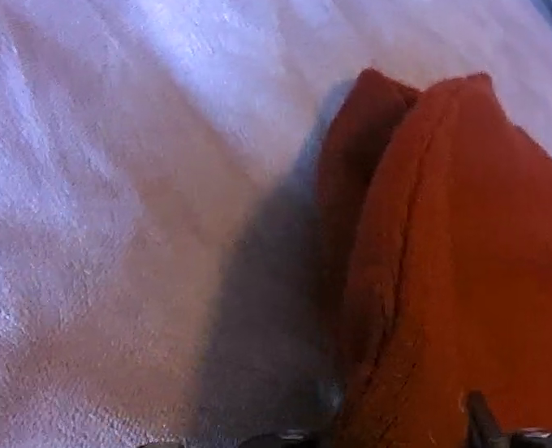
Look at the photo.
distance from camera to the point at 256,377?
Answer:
About 14.8 cm.
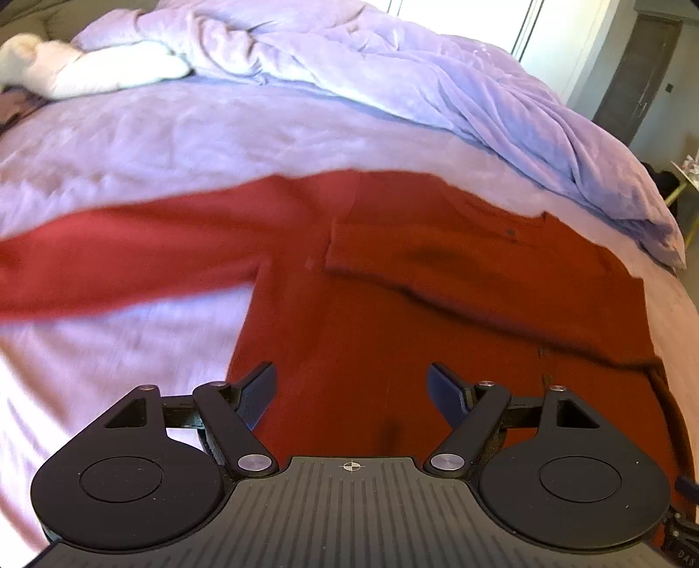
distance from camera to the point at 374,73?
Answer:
About 49.5 cm.
